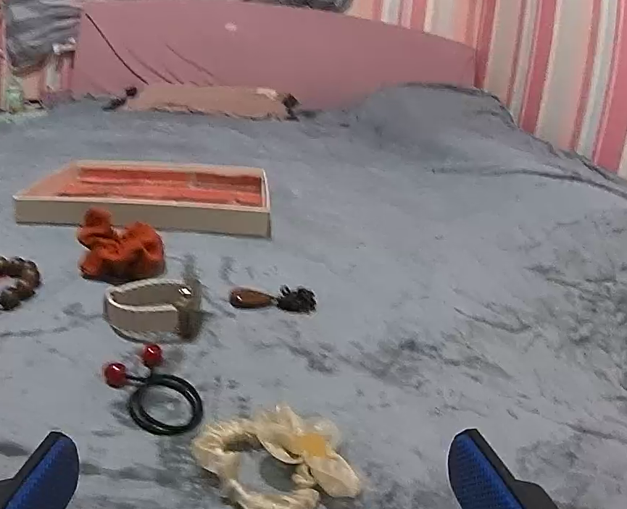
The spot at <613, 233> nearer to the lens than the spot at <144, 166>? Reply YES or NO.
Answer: YES.
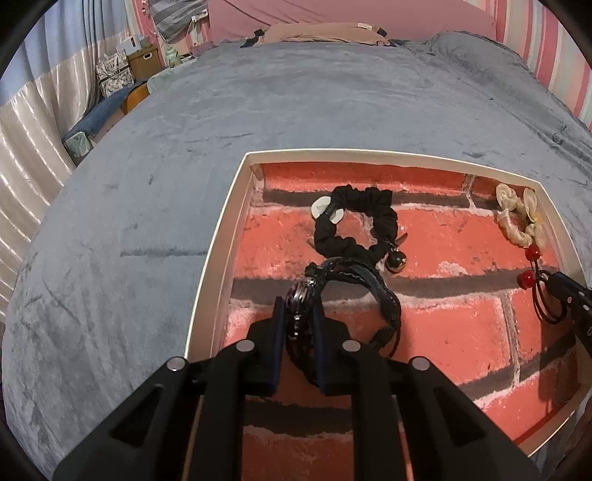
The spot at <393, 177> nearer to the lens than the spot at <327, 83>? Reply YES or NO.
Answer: YES.
